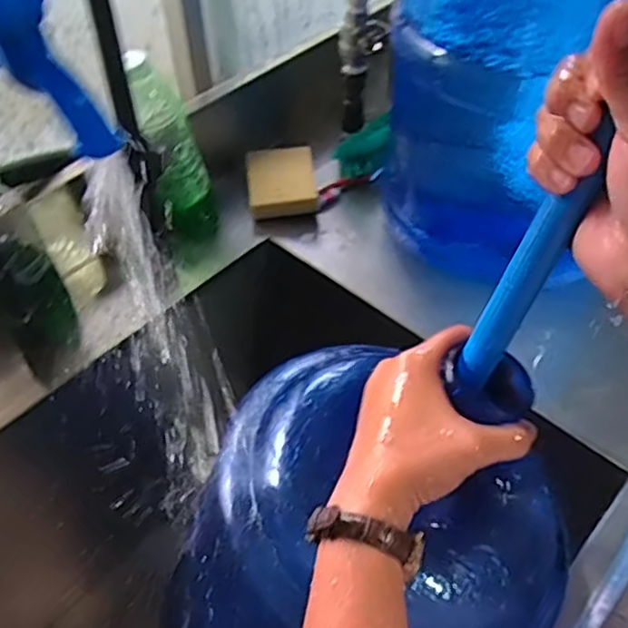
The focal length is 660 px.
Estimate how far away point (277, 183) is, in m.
0.750
